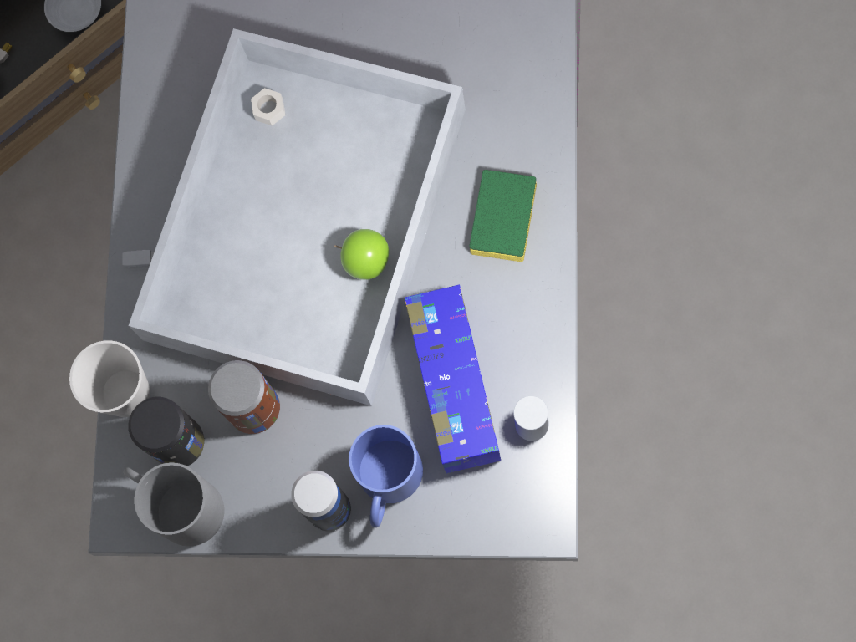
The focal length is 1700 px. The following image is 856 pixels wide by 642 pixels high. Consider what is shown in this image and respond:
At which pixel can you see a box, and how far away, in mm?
(452,379), 2000 mm

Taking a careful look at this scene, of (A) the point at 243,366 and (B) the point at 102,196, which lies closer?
(A) the point at 243,366

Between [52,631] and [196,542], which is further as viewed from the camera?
[52,631]

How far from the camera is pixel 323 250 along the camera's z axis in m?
2.124

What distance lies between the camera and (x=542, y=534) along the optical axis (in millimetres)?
2018

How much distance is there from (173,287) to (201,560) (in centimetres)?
99.0

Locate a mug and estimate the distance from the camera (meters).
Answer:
[385, 467], 2.049 meters

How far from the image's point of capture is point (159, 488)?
202.9 centimetres

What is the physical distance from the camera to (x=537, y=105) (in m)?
2.153

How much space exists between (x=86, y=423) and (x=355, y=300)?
3.692ft

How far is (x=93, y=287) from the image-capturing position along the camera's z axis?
10.296 feet

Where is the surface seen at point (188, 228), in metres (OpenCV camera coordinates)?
(-0.302, -0.116, 2.138)

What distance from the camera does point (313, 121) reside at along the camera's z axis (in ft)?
7.112

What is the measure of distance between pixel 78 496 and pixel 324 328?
1110 millimetres

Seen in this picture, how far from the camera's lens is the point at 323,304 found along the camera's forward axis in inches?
82.92

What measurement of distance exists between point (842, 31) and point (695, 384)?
729 millimetres

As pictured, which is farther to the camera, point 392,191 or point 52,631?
point 52,631

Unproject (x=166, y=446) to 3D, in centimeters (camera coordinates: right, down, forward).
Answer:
(-30.1, 14.5, 195.6)

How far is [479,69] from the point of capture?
2.171 meters
